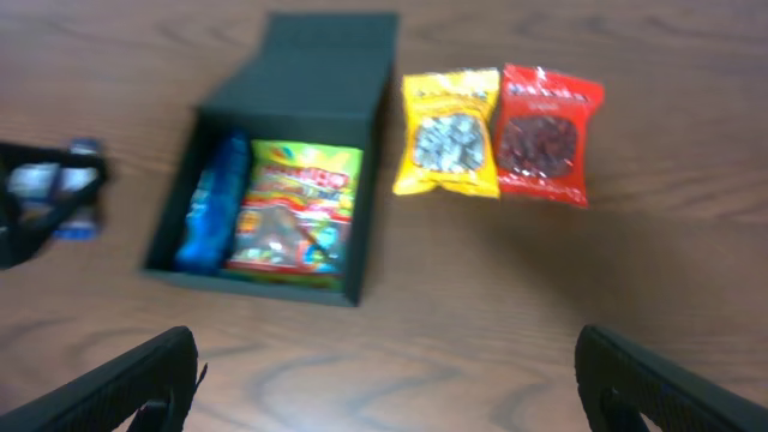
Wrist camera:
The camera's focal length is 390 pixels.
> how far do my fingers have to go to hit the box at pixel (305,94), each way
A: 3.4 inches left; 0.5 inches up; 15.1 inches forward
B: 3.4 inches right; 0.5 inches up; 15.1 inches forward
A
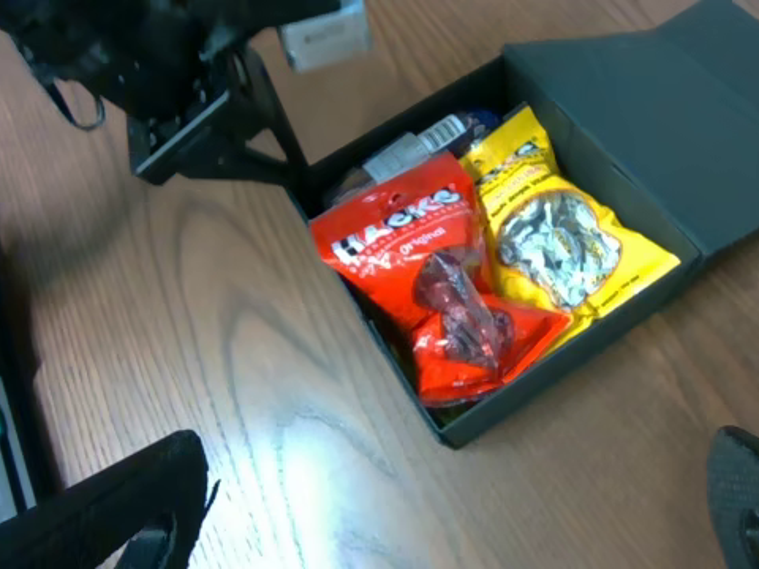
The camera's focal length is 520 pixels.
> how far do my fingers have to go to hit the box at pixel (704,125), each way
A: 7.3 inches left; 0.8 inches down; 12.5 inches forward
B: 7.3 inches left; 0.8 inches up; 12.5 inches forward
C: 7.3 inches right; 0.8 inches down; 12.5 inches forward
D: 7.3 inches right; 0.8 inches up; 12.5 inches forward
D
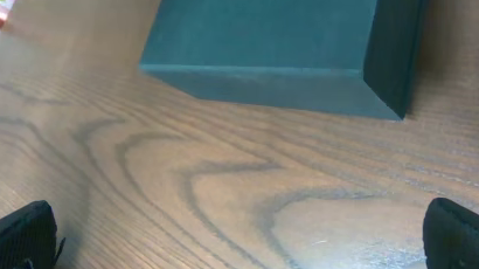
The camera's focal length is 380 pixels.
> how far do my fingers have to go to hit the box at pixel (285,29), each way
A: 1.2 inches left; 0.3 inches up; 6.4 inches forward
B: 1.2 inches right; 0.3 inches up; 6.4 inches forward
B
